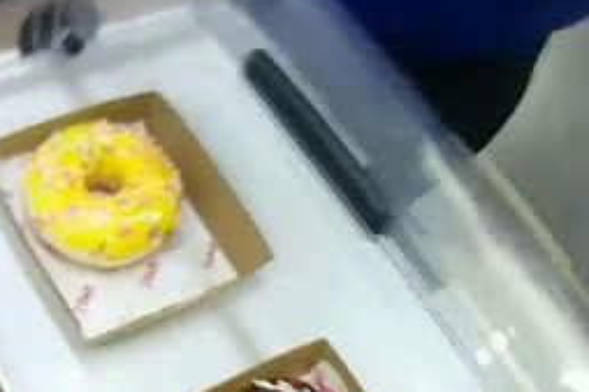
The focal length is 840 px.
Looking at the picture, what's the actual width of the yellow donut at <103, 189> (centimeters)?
Somewhere near 9.1 cm.
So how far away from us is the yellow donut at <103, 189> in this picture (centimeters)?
I'd estimate 50.0 cm.
